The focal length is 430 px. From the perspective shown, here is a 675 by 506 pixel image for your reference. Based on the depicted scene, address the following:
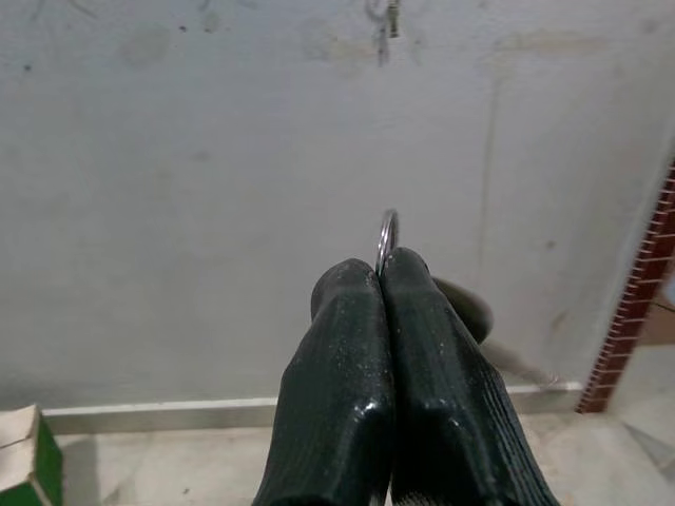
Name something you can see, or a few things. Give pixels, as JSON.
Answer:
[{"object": "key ring", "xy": [387, 237]}]

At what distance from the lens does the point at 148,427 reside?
1013 mm

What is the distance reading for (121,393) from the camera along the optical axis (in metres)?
0.968

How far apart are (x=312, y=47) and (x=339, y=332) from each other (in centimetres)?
61.7

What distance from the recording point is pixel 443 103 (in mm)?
654

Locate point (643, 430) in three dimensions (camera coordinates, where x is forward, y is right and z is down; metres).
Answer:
(0.955, 0.686, 0.412)

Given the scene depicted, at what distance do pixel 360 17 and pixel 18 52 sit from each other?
1.591 feet

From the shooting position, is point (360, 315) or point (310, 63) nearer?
point (360, 315)

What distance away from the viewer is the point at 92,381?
94.5cm

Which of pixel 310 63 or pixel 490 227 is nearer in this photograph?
pixel 310 63

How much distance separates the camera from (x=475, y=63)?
626 millimetres

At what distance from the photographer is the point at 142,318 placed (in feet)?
2.822

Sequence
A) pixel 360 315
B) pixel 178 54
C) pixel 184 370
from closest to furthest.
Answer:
pixel 360 315 → pixel 178 54 → pixel 184 370

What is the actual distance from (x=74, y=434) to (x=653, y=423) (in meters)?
1.352

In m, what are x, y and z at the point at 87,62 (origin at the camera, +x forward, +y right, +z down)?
(0.614, -0.361, -0.265)

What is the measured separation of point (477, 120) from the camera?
2.197 ft

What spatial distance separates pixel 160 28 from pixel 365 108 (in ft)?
1.011

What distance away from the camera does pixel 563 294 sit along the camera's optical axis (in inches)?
33.59
